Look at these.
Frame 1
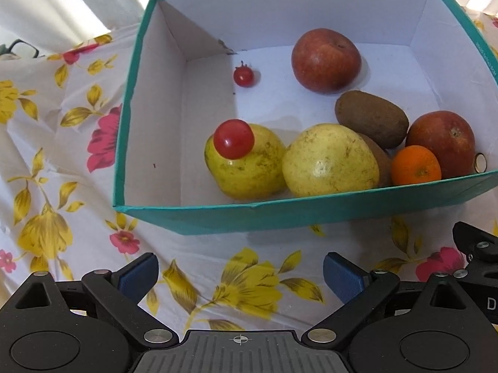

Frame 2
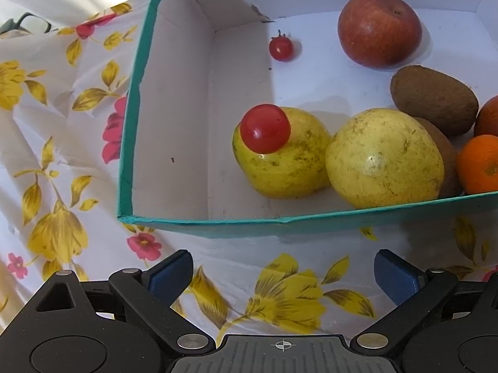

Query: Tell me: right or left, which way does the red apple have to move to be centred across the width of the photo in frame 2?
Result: left
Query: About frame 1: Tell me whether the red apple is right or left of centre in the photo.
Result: right
